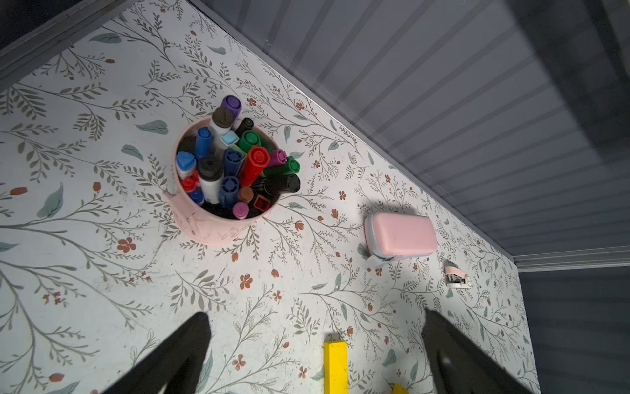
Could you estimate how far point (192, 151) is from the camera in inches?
6.97

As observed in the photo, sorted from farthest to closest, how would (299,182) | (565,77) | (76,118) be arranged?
(565,77)
(76,118)
(299,182)

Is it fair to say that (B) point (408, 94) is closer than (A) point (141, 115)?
No

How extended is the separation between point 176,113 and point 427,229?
45.6 centimetres

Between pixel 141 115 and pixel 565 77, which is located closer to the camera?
pixel 141 115

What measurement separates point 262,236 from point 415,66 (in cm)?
36.2

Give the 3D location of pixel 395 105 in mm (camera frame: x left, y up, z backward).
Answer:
(-161, 171, -441)

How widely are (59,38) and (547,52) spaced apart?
25.72 inches

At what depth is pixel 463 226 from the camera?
59.6cm

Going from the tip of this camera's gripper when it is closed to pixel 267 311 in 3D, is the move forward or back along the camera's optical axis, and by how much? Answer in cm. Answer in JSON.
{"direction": "forward", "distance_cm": 17.6}

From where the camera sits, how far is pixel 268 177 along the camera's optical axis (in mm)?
205

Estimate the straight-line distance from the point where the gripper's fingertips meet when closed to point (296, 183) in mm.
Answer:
102

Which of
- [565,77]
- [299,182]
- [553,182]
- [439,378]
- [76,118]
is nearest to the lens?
[439,378]

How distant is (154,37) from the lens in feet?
0.977

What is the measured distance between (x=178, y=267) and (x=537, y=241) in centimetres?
91.8

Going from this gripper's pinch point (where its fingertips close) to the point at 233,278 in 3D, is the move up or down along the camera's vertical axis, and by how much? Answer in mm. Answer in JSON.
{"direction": "down", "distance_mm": 40}

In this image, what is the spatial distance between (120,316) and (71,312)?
0.112 feet

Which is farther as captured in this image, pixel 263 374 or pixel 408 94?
pixel 408 94

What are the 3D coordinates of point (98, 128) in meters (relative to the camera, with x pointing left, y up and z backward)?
(0.233, 0.070, -0.236)

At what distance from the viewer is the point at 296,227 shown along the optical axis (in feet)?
1.075

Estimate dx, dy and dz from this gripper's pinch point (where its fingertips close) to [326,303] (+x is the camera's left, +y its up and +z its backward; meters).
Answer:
(-0.017, -0.093, -0.221)

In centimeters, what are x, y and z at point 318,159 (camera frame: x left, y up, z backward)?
(-0.6, 6.3, -39.0)

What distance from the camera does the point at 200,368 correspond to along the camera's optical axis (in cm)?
8.8

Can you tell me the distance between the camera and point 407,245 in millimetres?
384

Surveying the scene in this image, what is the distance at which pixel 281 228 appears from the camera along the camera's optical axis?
315mm

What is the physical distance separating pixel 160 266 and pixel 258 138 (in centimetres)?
17.0

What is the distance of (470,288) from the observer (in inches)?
20.64
